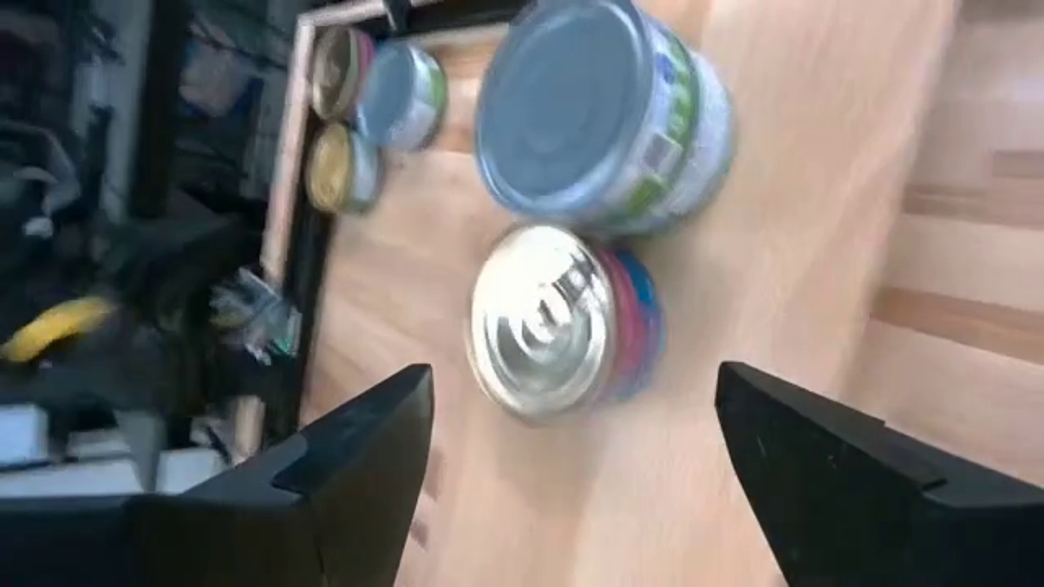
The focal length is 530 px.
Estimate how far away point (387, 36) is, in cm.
47.0
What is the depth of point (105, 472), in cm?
255.5
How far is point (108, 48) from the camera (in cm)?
69.5
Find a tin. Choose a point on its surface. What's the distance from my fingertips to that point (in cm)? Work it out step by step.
Where the fingertips would meet: at (582, 385), depth ~ 10.9 cm
Tin: at (566, 317), depth ~ 21.4 cm
Ahead = object depth - fingertip depth = 21.4 - 10.9 = 10.5 cm
Right of the fingertips ~ 0.4 cm
Down from the fingertips ~ -1.0 cm
Distance = sqrt(ahead**2 + right**2 + down**2) = sqrt(10.5**2 + 0.4**2 + (-1.0)**2) = 10.6 cm
